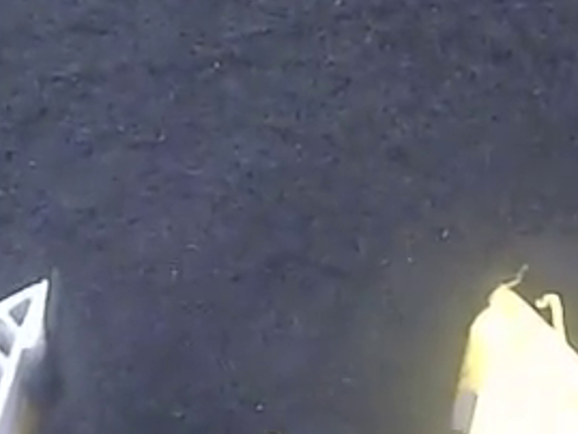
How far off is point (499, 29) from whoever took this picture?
0.223m.
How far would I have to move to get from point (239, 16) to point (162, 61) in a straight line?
0.020m.
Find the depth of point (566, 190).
0.218m.
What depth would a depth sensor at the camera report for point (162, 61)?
0.194m.
